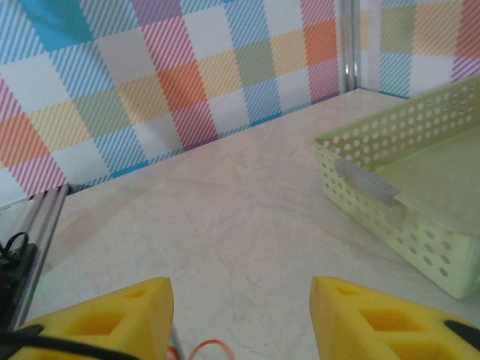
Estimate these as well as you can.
<question>What's the spacing between the jaw tips and the green basket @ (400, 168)?
1. 23.4 cm
2. 38.1 cm
3. 14.3 cm
4. 8.8 cm</question>
<answer>2. 38.1 cm</answer>
<question>side-to-side offset of the dimpled grey grip from fingertips
1. left 10.9 cm
2. right 10.9 cm</question>
<answer>2. right 10.9 cm</answer>
<question>In the direction the fingers point, how far is the dimpled grey grip ahead of the jaws?
1. 18.6 cm
2. 31.9 cm</question>
<answer>1. 18.6 cm</answer>
